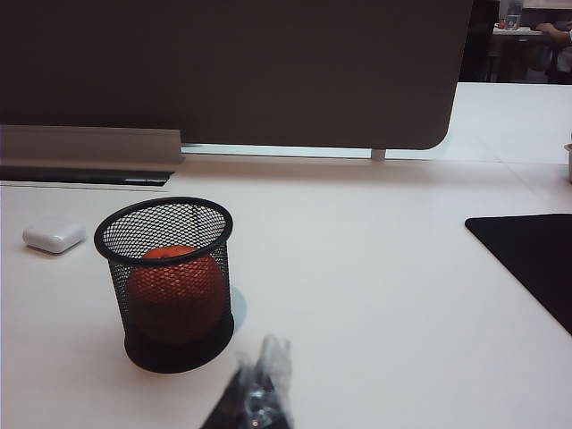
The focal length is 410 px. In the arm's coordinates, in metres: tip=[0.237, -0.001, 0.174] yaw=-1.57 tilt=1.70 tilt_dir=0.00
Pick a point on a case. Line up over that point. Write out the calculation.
Case: pixel (54, 236)
Going straight down, the gripper lands: below the picture
Error right in the picture: about -0.238 m
Error up in the picture: about 0.294 m
Picture right, in the arm's axes = (cos(yaw), sin(yaw)) = (cos(-1.57), sin(-1.57)) = (0.001, -1.000)
Picture up, in the arm's axes = (-sin(yaw), cos(yaw)) = (1.000, 0.001)
Move = error right * picture right + error up * picture up = -0.238 * (0.001, -1.000) + 0.294 * (1.000, 0.001) = (0.294, 0.238) m
Goal = tip + move = (0.237, -0.001) + (0.294, 0.238) = (0.531, 0.237) m
Length of the move = sqrt(0.294^2 + 0.238^2) = 0.378 m
Already lined up (within 0.02 m)? 0.378 >= 0.02, so no
